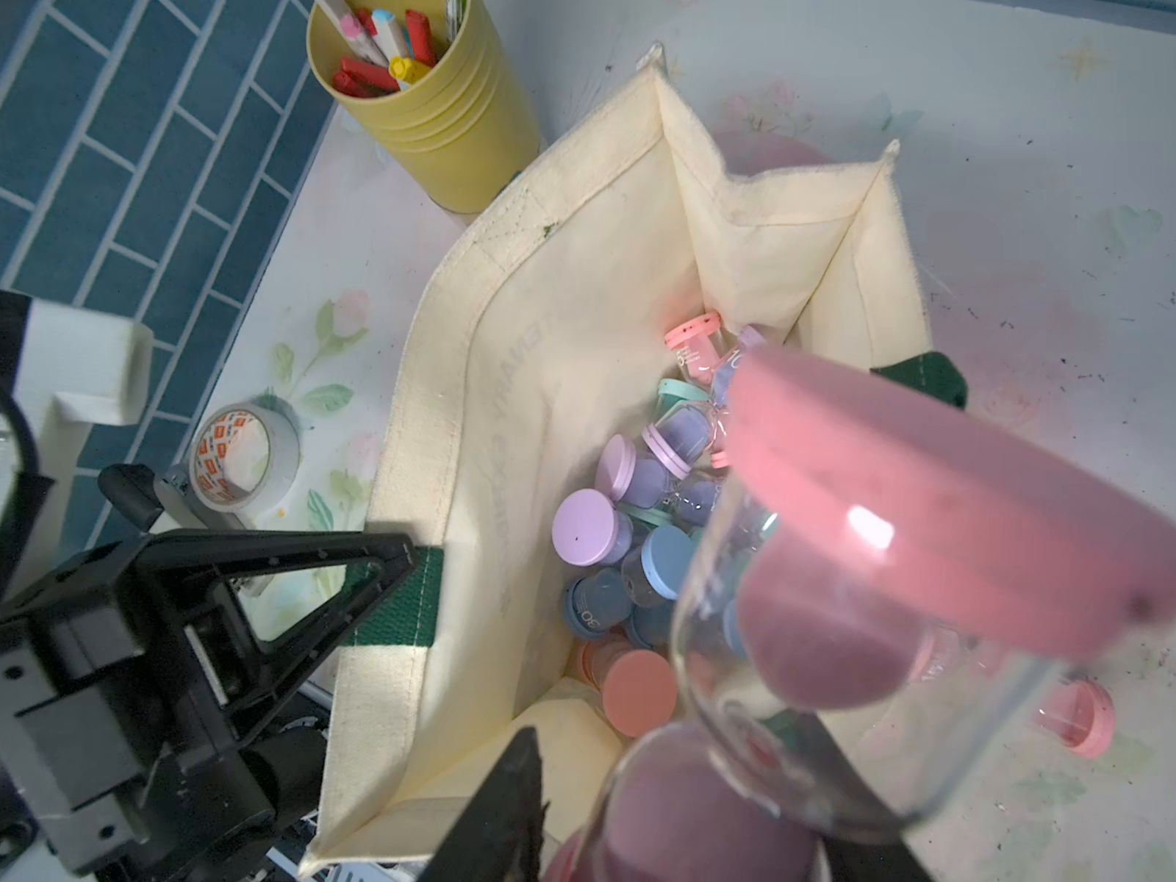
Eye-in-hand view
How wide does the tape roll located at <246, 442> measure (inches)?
4.1

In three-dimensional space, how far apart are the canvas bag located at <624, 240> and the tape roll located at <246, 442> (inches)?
17.2

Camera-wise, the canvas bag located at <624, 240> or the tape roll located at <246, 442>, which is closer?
canvas bag

